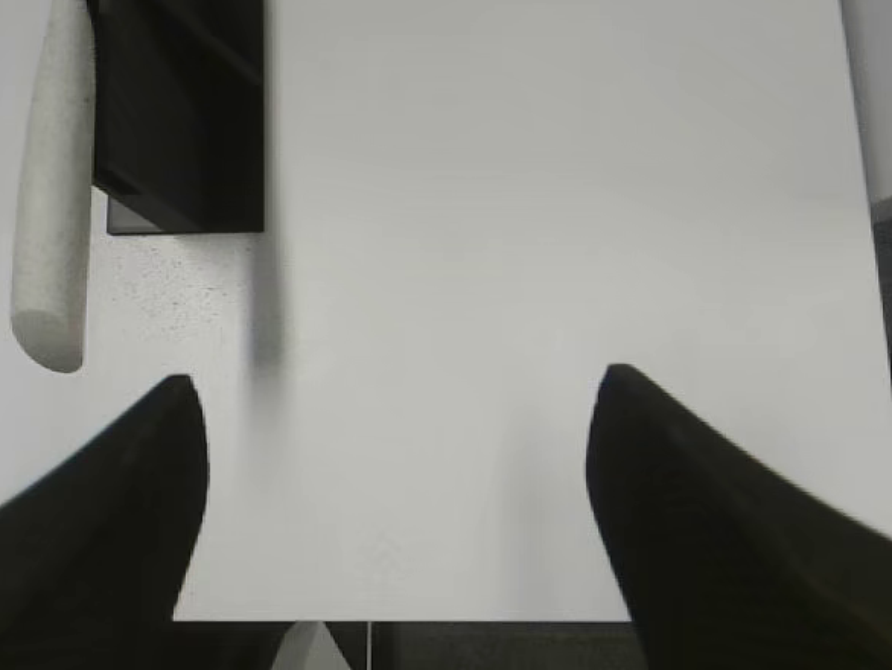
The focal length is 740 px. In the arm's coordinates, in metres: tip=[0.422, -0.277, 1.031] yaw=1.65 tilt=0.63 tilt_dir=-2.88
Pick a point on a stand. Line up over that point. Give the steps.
Stand: at (184, 92)
Spot straight below the gripper: (458, 424)
Gap right in the image ≈ -0.122 m
Gap up in the image ≈ 0.154 m
Image right, in the arm's axes = (cos(yaw), sin(yaw)) = (cos(1.65), sin(1.65)) = (-0.079, 0.997)
Image up, in the arm's axes = (-sin(yaw), cos(yaw)) = (-0.997, -0.079)
Move = gap right × image right + gap up × image up = -0.122 × (-0.079, 0.997) + 0.154 × (-0.997, -0.079) = (-0.144, -0.134) m
New position = tip + move = (0.422, -0.277) + (-0.144, -0.134) = (0.278, -0.411) m
Length of the move = √((-0.144)² + (-0.134)²) = 0.197 m
Lined up before the move (within 0.02 m)? 0.197 ≥ 0.02, so no
